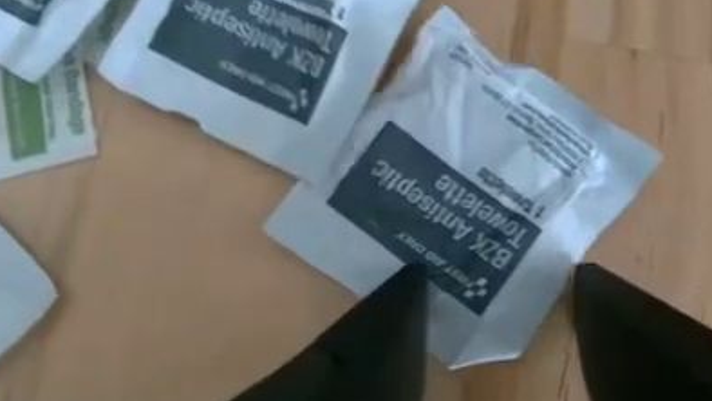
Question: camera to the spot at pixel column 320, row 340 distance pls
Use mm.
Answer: about 78mm

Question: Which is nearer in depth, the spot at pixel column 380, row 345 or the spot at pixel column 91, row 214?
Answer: the spot at pixel column 380, row 345

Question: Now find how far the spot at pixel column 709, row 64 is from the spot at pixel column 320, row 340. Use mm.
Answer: about 75mm

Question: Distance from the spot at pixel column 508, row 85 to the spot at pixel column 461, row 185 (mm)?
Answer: about 17mm

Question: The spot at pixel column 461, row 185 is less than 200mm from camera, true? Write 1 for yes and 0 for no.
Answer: 1

